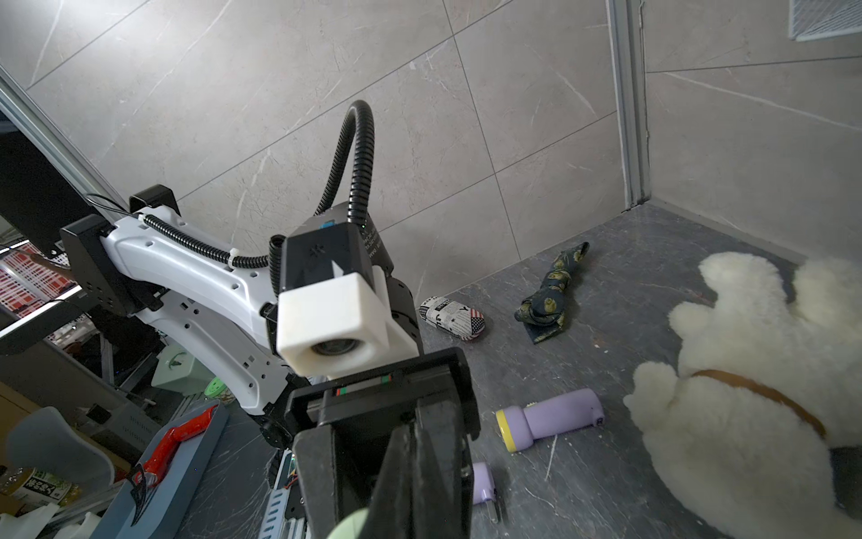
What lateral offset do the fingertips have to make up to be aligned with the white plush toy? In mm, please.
right: 290
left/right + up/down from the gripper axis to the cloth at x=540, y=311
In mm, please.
right: 202, then down: 190
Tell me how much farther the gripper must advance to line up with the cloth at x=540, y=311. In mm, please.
354
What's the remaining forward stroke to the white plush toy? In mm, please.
123
